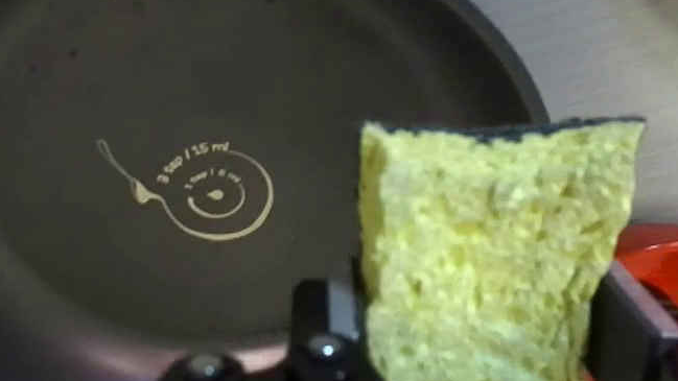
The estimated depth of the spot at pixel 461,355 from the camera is 6.0 inches.
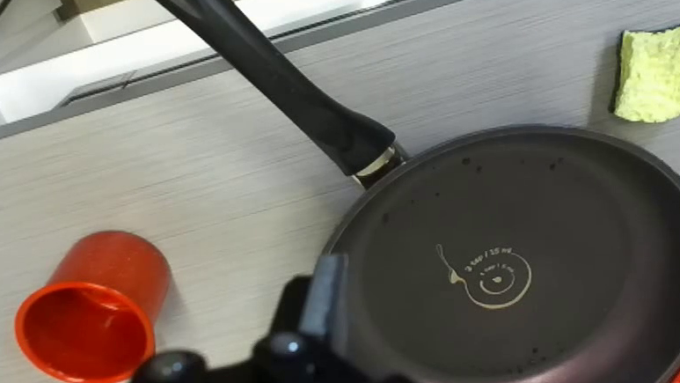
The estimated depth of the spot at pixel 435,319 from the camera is 21.6 inches.
